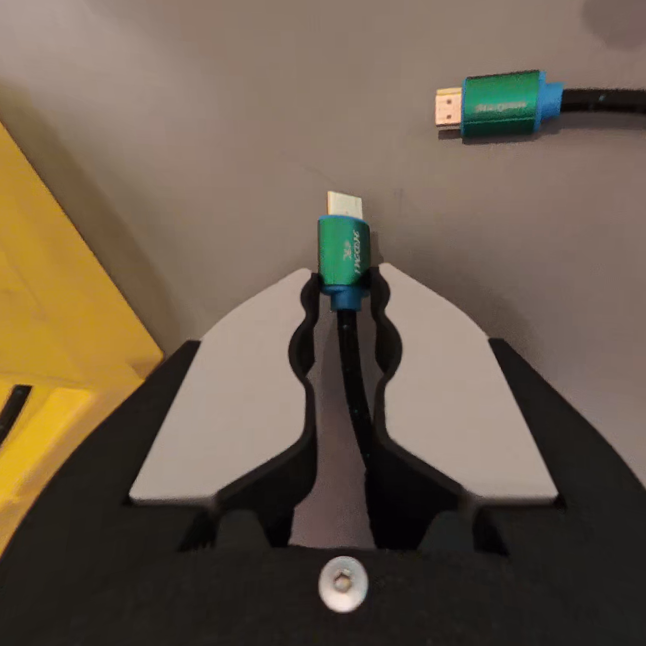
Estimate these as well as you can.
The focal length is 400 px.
**Question:** How far is point (376,150) from me, looking through this camera? Measure in cm. No need to be exact.
**Answer:** about 16 cm

**Question:** At what distance from the camera does point (259,414) appear? Measure in cm. No need to be exact.
**Answer:** about 8 cm

**Question:** Which is closest to the camera between point (547,4) and point (288,109)?
**Answer:** point (547,4)

**Question:** How far into the scene is point (101,218), counting from the camera? Measure in cm. No need to be exact.
**Answer:** about 22 cm

**Question:** Depth reading at point (226,99)? Measure in cm. No need to be exact.
**Answer:** about 19 cm

**Question:** How much distance separates the camera from point (477,546)? Measure in cm. No need to be exact.
**Answer:** about 6 cm

